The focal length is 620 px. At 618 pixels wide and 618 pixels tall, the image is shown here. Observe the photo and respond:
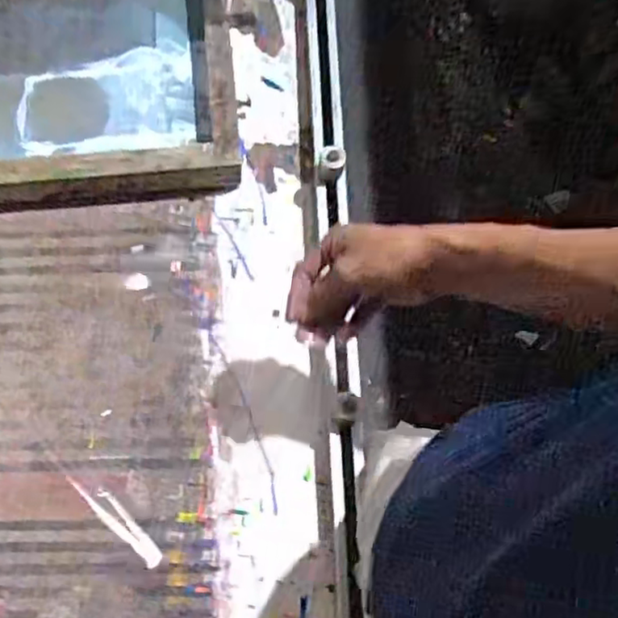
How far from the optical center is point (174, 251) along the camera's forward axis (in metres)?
0.764

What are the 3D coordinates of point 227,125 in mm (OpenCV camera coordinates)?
(-102, -204, 784)

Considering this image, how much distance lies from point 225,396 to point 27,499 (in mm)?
247

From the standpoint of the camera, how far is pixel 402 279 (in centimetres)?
52.4

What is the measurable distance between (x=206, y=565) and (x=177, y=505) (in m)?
0.072

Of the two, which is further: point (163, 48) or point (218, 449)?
point (163, 48)

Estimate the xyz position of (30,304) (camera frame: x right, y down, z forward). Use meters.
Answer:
(-0.332, -0.004, 0.718)

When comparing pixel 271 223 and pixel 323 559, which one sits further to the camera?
pixel 271 223

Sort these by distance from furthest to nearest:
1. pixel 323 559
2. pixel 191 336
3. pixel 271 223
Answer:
1. pixel 271 223
2. pixel 191 336
3. pixel 323 559

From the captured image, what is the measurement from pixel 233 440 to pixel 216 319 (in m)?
0.148

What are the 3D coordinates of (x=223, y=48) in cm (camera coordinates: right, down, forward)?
(-10.8, -29.4, 81.2)

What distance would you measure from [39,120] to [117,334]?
290 mm

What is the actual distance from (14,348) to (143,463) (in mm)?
209

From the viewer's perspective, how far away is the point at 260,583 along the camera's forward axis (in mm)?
603

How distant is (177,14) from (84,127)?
19.8cm

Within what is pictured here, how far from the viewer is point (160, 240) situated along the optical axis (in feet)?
2.520

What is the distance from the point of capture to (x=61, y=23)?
0.882 meters

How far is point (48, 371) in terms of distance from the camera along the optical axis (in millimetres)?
687

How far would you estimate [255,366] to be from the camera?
71.3 centimetres

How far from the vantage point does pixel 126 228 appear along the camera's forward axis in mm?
766

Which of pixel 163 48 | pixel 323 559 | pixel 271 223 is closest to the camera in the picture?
pixel 323 559

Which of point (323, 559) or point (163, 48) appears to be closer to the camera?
point (323, 559)

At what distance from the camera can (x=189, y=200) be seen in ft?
2.599
